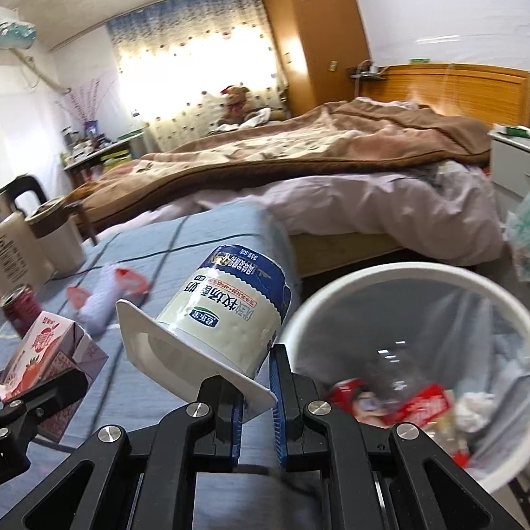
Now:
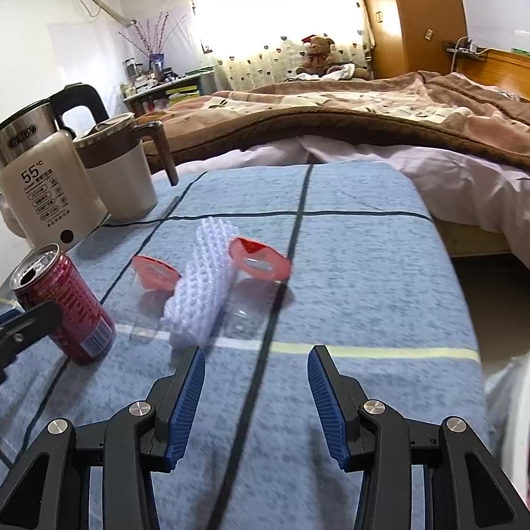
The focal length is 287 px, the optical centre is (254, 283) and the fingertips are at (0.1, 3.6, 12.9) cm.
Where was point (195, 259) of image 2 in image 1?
[98, 286]
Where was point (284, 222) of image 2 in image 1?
[158, 258]
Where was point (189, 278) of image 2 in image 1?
[93, 295]
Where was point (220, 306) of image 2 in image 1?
[109, 309]
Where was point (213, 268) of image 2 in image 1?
[107, 289]
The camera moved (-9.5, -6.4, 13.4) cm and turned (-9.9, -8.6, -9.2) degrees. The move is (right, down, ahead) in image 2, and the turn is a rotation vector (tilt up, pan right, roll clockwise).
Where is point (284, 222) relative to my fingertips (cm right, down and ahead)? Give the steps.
Match in image 1: (158, 258)
Lens distortion: too large to triangulate
Depth ≈ 26.9 cm
Right of the camera ≈ 3.0 cm
Down from the camera ≈ -5.8 cm
Offset = (right, down, depth) - fingertips = (3.0, -5.8, 26.9) - (0.1, 3.6, 12.9) = (2.9, -9.4, 14.0) cm
Between the fingers? no
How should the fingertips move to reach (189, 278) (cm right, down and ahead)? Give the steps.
Match in image 1: (93, 295)
Lens distortion: large, but it mostly cancels out here
Corrected for the turn = (93, 295) rotated by (9.9, 8.6, 9.2) degrees = (148, 225)
Shift in y = 225 - 278 = -53 px
Pixels from centre = 225 - 283 = -58 px
Depth = (focal length · move down - pixels from centre · move ahead) / shift = (287 · (-6.4) - (-58) · 13.4) / (-53) = (-1836.8 - (-777.2)) / (-53) = -1059.6 / (-53) = 20.0 cm
Right of the camera = (x - centre x) · depth / focal length = (189 - 254) · 20.0 / 287 = -4.5 cm
Down from the camera = (y - centre y) · depth / focal length = (278 - 283) · 20.0 / 287 = -0.3 cm
Offset = (right, down, depth) - fingertips = (-4.5, -0.3, 20.0) - (0.1, 3.6, 12.9) = (-4.6, -3.9, 7.1) cm
Between the fingers? no
